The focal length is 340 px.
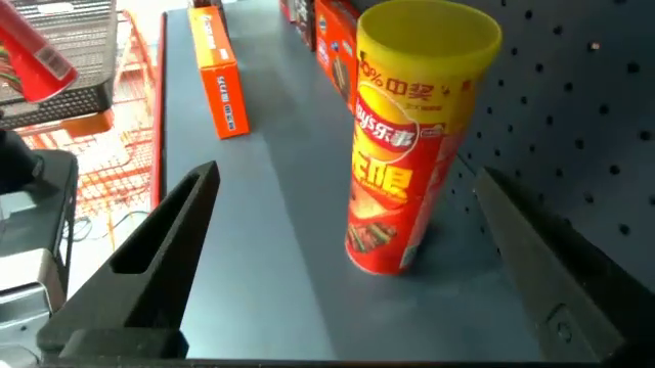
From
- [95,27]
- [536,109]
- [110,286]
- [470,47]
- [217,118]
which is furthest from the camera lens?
[95,27]

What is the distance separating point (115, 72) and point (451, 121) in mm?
762

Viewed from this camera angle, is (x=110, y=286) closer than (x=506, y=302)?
Yes

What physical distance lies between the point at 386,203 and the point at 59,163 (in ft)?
1.818

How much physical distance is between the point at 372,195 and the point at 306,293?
0.394 ft

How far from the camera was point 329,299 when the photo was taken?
294mm

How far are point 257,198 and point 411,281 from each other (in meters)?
0.180

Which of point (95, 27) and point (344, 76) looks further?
point (95, 27)

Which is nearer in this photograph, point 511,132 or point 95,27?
point 511,132

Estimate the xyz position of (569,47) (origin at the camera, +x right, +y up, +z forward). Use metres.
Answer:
(0.145, 0.082, 0.197)

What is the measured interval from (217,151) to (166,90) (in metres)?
0.173

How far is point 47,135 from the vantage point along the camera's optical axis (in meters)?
0.666

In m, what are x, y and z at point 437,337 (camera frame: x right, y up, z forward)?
(0.091, -0.125, 0.272)

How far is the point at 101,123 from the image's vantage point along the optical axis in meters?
0.689

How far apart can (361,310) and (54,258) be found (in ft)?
1.330

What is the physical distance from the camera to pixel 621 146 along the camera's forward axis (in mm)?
188

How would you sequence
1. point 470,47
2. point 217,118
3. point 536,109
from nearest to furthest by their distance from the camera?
point 470,47
point 536,109
point 217,118

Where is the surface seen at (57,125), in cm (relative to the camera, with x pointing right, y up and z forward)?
(-53.7, 11.9, 66.7)

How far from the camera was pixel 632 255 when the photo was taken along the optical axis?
0.657 ft

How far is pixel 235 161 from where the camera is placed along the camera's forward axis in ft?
1.315

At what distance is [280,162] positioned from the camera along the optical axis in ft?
1.317

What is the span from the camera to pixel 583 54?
191mm

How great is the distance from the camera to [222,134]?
41.7cm
